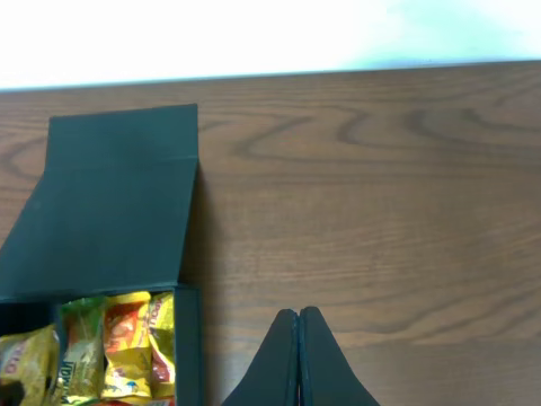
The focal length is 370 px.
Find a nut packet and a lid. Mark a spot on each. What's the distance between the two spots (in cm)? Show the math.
Nut packet: at (127, 347), depth ≈ 37.1 cm
Lid: at (95, 243), depth ≈ 38.6 cm
Difference across the image ≈ 11.3 cm
Depth difference = 38.6 − 37.1 = 1.5 cm
Straight-line distance = √(difference across the image² + depth difference²) = √(11.3² + 1.5²) = 11.4 cm
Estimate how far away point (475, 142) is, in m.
0.466
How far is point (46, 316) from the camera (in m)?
0.421
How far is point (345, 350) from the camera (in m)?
0.408
